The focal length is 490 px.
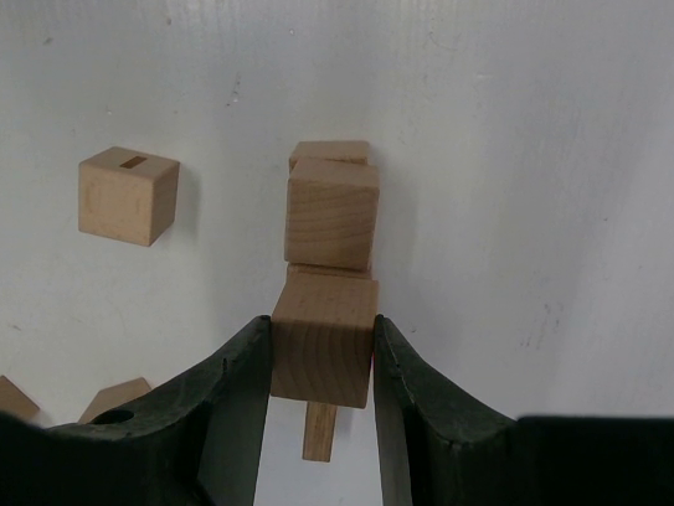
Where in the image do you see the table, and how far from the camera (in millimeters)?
[530,120], 202 millimeters

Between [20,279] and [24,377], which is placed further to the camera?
[24,377]

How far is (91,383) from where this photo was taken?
10.69 inches

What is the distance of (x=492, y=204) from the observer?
0.217 m

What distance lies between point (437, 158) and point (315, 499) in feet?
0.734

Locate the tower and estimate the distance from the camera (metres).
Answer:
(333, 212), 0.160 metres

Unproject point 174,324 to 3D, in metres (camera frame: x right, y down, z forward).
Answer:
(-0.084, 0.037, 0.252)

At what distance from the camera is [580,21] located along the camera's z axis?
0.185 m

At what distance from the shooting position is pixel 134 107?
0.677 feet

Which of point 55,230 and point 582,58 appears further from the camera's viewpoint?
point 55,230

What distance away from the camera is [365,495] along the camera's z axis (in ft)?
0.983

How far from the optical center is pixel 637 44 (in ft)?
0.616

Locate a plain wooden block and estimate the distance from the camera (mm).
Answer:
[324,356], 147 mm

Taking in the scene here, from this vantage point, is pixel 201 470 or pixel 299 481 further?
pixel 299 481

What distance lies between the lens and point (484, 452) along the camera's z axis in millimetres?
41

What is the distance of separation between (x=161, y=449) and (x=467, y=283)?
0.194m

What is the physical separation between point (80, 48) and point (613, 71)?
0.213m

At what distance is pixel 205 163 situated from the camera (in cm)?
21.5

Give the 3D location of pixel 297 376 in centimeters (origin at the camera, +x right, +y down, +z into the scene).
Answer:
(-1.2, 3.8, 15.0)

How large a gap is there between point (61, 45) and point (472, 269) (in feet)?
0.657
